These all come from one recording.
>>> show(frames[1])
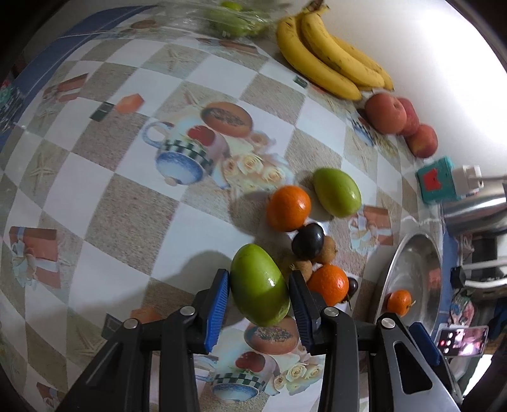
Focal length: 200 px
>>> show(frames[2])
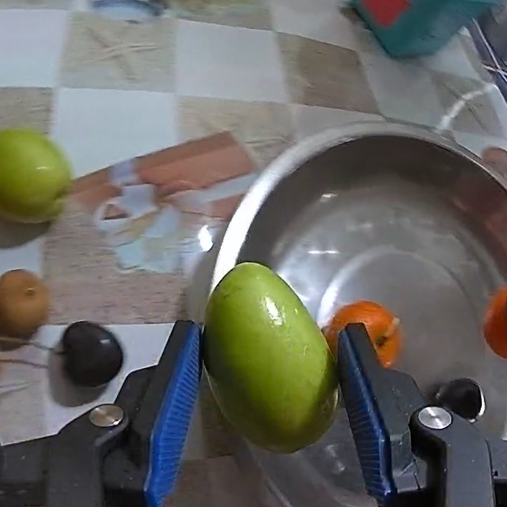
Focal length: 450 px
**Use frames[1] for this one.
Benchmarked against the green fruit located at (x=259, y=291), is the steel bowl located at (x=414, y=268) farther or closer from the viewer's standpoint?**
farther

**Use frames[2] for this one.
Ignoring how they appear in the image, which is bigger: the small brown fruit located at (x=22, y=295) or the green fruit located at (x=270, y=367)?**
the green fruit

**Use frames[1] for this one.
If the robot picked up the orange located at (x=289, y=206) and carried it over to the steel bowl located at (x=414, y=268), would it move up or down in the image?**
down

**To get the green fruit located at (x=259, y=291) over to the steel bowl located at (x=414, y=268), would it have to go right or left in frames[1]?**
right

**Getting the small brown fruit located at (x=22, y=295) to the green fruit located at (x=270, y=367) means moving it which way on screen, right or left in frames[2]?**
right

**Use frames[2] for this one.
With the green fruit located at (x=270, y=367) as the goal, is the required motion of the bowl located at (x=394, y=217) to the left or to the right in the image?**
left

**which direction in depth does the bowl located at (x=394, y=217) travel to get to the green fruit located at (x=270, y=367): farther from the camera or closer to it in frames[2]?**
closer

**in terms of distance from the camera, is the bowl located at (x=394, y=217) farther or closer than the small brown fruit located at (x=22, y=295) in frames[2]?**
farther

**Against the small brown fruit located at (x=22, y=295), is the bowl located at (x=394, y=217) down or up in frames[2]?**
up

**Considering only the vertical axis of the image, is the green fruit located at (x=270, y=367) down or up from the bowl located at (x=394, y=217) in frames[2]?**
down

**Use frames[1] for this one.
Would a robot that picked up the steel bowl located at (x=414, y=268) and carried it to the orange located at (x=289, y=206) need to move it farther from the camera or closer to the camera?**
closer

